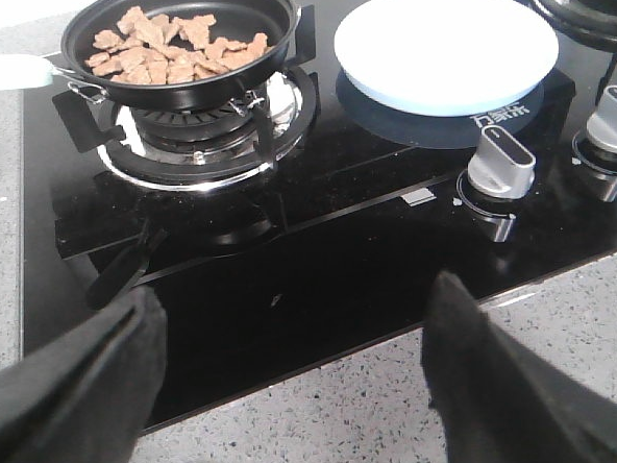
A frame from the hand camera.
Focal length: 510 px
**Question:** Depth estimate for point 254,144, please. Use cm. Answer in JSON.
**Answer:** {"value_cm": 37.0}

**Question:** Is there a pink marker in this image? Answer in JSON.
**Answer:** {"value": false}

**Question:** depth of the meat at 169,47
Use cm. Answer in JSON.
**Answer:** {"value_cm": 36.3}

